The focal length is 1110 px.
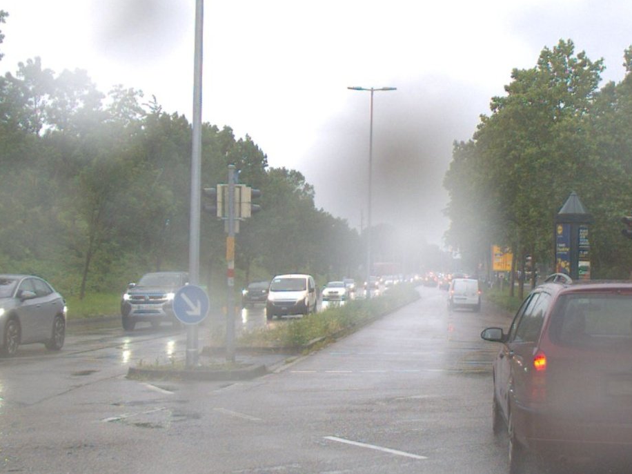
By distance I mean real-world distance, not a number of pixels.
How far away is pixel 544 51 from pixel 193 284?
4229 centimetres

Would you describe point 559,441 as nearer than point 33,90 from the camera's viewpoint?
Yes

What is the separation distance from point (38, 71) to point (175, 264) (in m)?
51.9

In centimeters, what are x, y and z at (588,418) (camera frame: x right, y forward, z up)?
(178, 719, -113)

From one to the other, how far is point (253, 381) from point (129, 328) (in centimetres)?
212

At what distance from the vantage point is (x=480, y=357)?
289 inches

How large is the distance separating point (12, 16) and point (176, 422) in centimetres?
2331

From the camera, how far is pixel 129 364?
1733 centimetres

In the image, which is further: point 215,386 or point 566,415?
point 215,386

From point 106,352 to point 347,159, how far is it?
185 inches

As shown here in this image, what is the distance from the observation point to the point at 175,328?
57.4 ft

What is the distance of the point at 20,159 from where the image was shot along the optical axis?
138 feet

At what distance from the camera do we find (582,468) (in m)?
7.35

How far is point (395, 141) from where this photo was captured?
17587 millimetres

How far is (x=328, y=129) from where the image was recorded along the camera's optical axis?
17641mm

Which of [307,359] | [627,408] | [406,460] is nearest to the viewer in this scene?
[627,408]

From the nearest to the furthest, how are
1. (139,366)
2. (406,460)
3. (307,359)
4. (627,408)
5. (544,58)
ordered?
1. (627,408)
2. (406,460)
3. (139,366)
4. (307,359)
5. (544,58)

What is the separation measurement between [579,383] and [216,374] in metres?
10.6

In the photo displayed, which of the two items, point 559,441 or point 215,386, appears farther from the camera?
point 215,386

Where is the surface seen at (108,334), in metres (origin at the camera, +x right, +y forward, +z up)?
(-3.18, 17.38, -1.44)

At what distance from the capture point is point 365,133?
696 inches

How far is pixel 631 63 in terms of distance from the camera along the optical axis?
185 ft

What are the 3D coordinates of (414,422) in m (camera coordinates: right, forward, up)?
(1.03, 11.50, -1.84)
